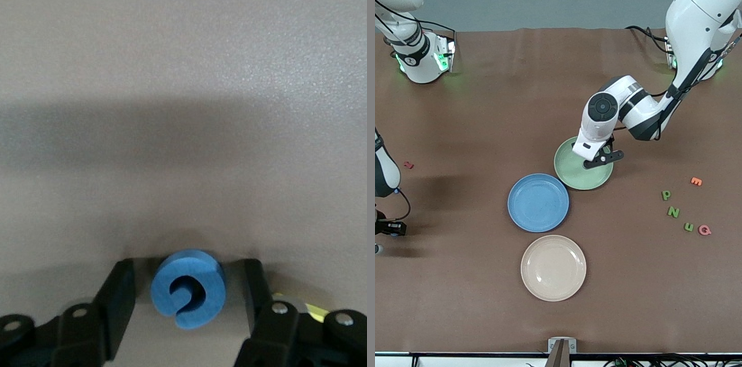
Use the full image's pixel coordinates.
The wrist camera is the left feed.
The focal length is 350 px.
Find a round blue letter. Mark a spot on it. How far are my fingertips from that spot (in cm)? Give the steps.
Where the fingertips would meet: pixel (188, 279), depth: about 16.4 cm
Round blue letter: pixel (189, 290), depth: about 14.8 cm
Ahead = object depth - fingertip depth = 14.8 - 16.4 = -1.6 cm
Right of the fingertips: about 0.2 cm
Down from the fingertips: about -0.1 cm
Straight-line distance = sqrt(ahead^2 + right^2 + down^2) = sqrt((-1.6)^2 + 0.2^2 + (-0.1)^2) = 1.6 cm
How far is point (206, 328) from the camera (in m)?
0.155
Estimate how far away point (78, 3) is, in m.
0.139
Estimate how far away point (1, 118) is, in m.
0.145
